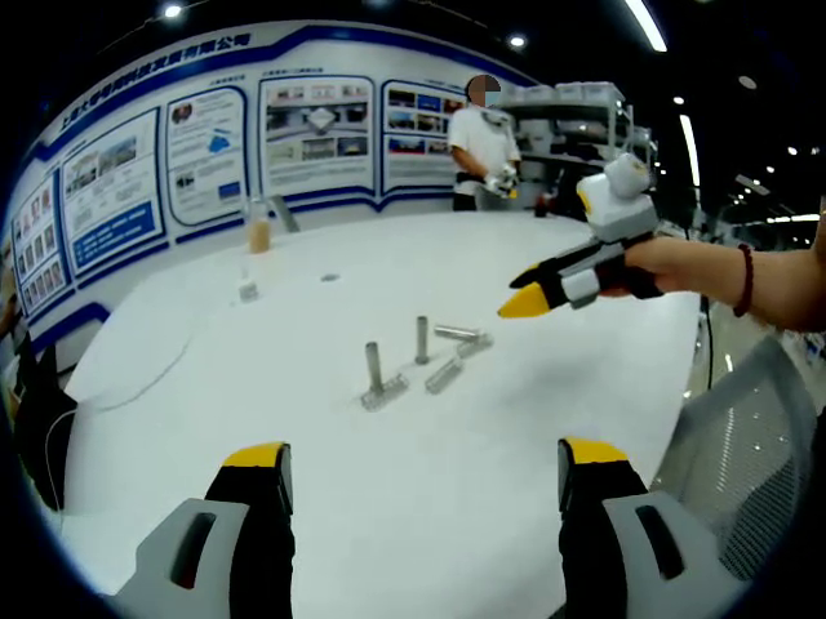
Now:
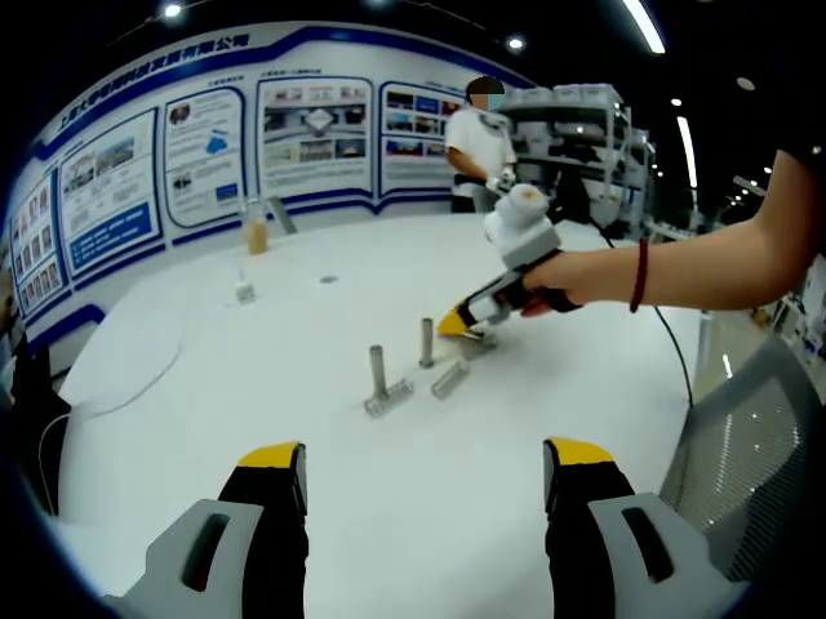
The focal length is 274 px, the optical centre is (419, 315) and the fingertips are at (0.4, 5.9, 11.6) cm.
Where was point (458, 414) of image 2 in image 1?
[454, 410]
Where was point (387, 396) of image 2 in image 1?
[383, 391]
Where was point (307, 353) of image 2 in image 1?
[307, 350]
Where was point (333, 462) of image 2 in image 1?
[328, 456]
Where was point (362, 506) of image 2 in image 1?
[354, 497]
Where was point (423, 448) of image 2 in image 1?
[417, 441]
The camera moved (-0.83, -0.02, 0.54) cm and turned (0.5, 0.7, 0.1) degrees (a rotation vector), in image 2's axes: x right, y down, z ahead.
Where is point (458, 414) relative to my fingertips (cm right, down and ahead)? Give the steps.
Match in image 1: (454, 410)
Lens distortion: small
Corrected for the turn = (454, 410) rotated by (-0.5, -0.7, -0.1) degrees = (451, 412)
Shift in x = 451 − 458 = -7 px, too small to triangulate
Depth ≈ 24.2 cm
Right of the camera ≈ 3.6 cm
Down from the camera ≈ 9.2 cm
From the fingertips = (right, down, depth) − fingertips = (3.6, 9.2, 24.2) − (0.4, 5.9, 11.6) = (3.2, 3.3, 12.6) cm
If I closed now, would that point be between the fingertips? no
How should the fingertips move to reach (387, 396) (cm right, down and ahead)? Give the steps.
Match in image 1: (383, 391)
Lens distortion: small
Corrected for the turn = (383, 391) rotated by (-0.5, -0.7, -0.1) degrees = (380, 394)
Shift in x = 380 − 387 = -7 px, too small to triangulate
Depth ≈ 25.8 cm
Right of the camera ≈ -3.1 cm
Down from the camera ≈ 7.9 cm
From the fingertips = (right, down, depth) − fingertips = (-3.1, 7.9, 25.8) − (0.4, 5.9, 11.6) = (-3.5, 2.0, 14.2) cm
If I closed now, would that point be between the fingertips? no
